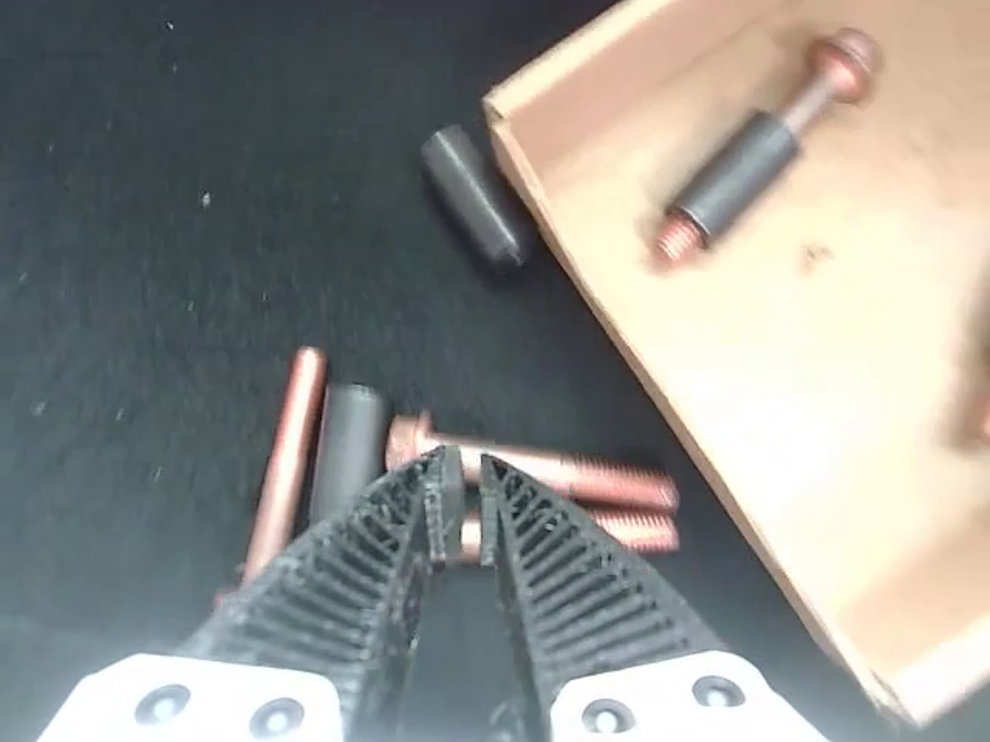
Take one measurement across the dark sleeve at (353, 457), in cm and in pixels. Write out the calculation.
Physical size ~ 1.7 cm
Endpoints: (317, 452), (382, 461)
Apparent size = sqrt((382 - 317)**2 + (461 - 452)**2) = 66 px
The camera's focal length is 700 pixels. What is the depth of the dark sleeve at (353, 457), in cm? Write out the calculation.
Distance from the camera = focal length * physical size / apparent size = 700 * 1.7 / 66 = 18.0 cm
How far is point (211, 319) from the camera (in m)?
0.207
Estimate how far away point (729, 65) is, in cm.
19.7
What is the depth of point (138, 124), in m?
0.212
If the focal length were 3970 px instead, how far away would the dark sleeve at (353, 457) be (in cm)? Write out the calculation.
Distance from the camera = focal length * physical size / apparent size = 3970 * 1.7 / 66 = 102.3 cm
